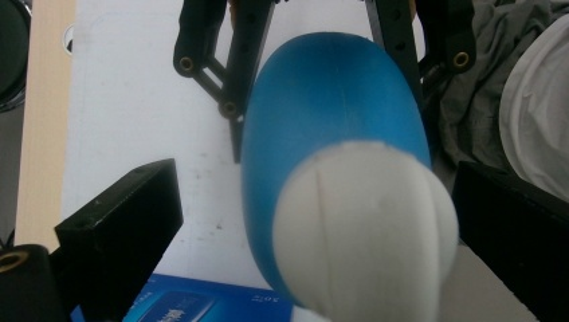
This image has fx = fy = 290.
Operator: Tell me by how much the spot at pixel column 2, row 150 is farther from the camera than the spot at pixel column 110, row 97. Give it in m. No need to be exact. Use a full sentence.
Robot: Relative to the spot at pixel column 110, row 97, the spot at pixel column 2, row 150 is further back by 0.80 m.
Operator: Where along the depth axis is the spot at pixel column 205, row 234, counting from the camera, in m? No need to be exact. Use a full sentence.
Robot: As far as I can tell, the spot at pixel column 205, row 234 is 0.41 m from the camera.
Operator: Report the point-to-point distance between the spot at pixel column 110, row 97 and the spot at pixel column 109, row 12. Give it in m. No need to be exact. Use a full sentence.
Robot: Measured point to point, the spot at pixel column 110, row 97 and the spot at pixel column 109, row 12 are 0.13 m apart.
